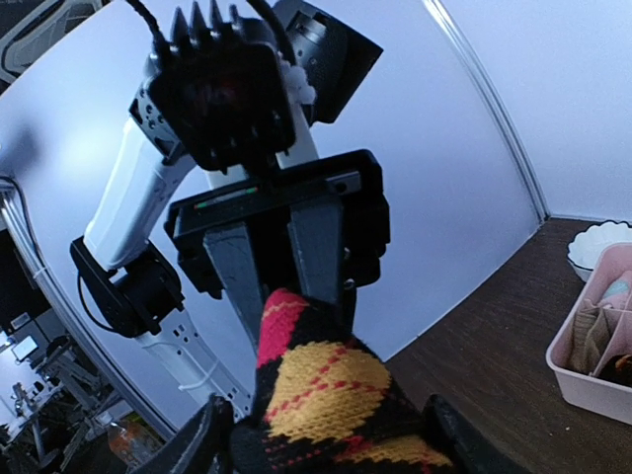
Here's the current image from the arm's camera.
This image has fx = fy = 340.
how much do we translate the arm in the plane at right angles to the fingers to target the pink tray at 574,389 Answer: right 28.0 cm and down 18.0 cm
